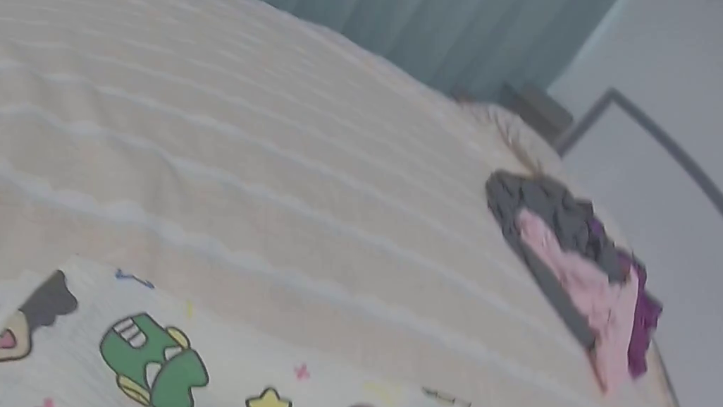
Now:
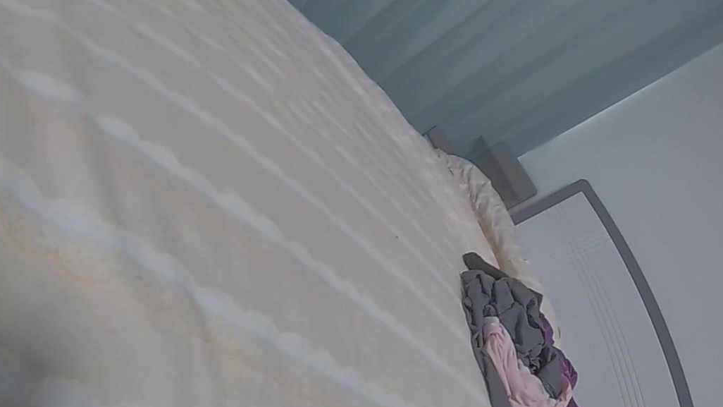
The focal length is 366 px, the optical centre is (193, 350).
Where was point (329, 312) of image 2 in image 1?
[294, 177]
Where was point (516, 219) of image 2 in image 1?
[560, 149]
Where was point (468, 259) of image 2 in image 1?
[495, 175]
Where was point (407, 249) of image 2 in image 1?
[401, 156]
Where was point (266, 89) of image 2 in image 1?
[237, 62]
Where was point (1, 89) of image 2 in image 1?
[31, 83]
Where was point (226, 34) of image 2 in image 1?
[201, 35]
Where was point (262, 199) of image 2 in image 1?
[226, 118]
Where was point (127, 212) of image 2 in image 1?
[115, 126]
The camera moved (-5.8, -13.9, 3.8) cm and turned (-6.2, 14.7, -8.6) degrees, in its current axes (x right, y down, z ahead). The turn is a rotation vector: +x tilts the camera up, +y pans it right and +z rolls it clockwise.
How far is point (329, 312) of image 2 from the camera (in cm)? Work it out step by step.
Match in image 1: (294, 177)
Lens distortion: too large to triangulate
Depth ≈ 24.2 cm
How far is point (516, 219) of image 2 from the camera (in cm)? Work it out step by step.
Match in image 1: (560, 149)
Lens distortion: too large to triangulate
Depth ≈ 110.6 cm
